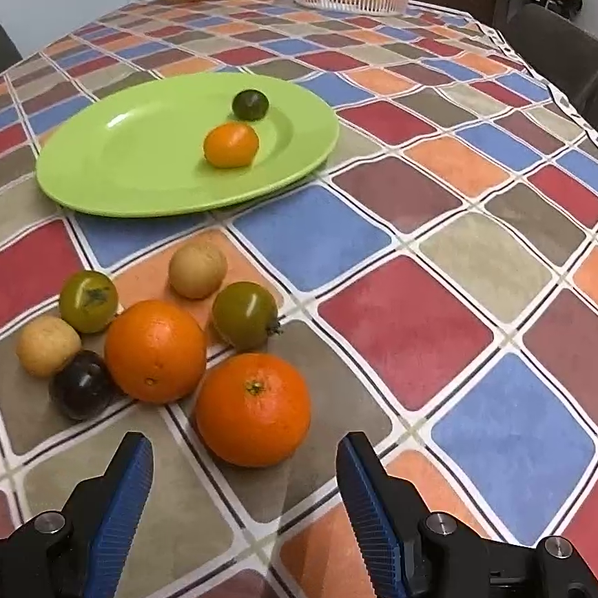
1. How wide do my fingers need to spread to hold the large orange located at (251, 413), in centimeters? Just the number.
4.0
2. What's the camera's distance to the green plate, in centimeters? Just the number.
28.5
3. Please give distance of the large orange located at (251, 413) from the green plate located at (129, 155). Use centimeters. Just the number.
23.2
